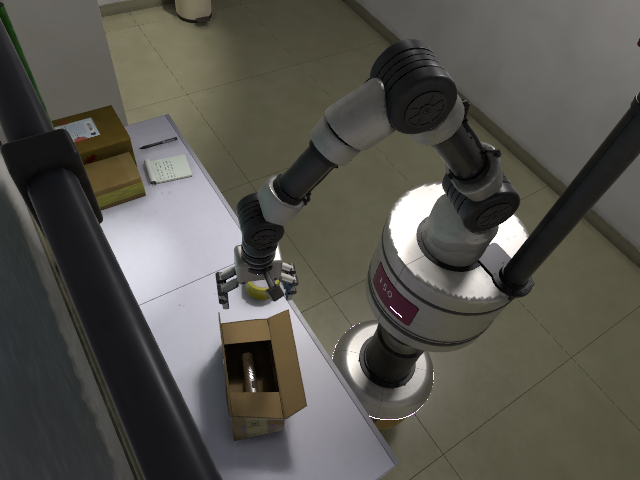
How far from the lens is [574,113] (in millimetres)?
2591

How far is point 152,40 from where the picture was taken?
10.677ft

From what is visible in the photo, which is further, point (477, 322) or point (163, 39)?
point (163, 39)

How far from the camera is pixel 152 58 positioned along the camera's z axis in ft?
10.31

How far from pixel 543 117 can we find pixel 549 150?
0.19 m

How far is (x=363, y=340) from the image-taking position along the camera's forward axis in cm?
172.6

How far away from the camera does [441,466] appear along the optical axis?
6.200 ft

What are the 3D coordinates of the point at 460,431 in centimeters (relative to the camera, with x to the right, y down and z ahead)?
(56.7, 77.3, 197.8)

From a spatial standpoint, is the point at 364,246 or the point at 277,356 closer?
the point at 277,356

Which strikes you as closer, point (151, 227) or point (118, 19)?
point (151, 227)

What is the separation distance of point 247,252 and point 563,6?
2368 mm

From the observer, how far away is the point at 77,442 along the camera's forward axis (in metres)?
0.98

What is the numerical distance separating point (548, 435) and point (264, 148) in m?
1.98

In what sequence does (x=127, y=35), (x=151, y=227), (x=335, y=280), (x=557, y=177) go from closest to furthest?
(x=151, y=227) → (x=335, y=280) → (x=557, y=177) → (x=127, y=35)

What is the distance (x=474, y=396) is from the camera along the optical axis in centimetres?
207.3

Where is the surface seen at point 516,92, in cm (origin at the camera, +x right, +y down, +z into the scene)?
(114.0, -85.6, 284.2)

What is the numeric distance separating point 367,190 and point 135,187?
1.46m

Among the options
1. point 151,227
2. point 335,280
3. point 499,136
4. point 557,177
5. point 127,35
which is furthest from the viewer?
point 127,35

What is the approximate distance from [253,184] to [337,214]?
1.571 feet

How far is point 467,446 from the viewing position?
1947 millimetres

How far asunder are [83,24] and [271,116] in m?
1.13

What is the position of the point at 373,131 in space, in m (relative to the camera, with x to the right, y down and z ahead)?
(0.074, -0.151, 0.680)

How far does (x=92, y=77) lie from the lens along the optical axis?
7.565 feet
